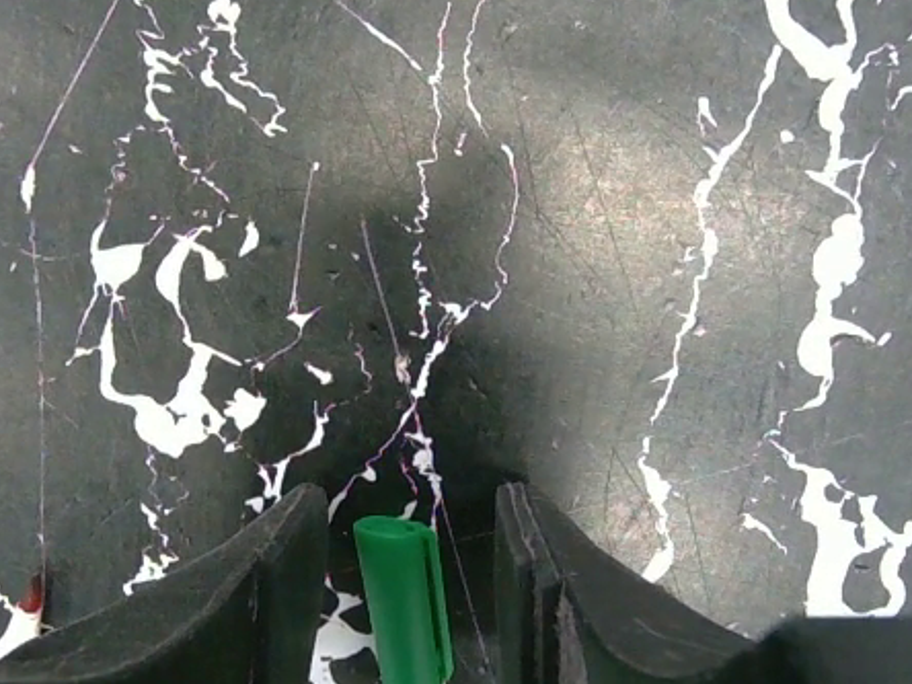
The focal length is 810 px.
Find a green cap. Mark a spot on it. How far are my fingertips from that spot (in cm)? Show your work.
Where the fingertips would meet: pixel (409, 499), depth ≈ 14.9 cm
Green cap: pixel (399, 549), depth ≈ 14.4 cm
Forward = object depth - fingertip depth = 14.4 - 14.9 = -0.5 cm
Right of the fingertips ≈ -0.1 cm
Down from the fingertips ≈ 0.8 cm
Straight-line distance = sqrt(forward^2 + right^2 + down^2) = sqrt((-0.5)^2 + (-0.1)^2 + 0.8^2) = 0.9 cm
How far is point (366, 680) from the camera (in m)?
0.161
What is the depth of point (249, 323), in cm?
14.5
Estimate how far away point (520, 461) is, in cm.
15.1
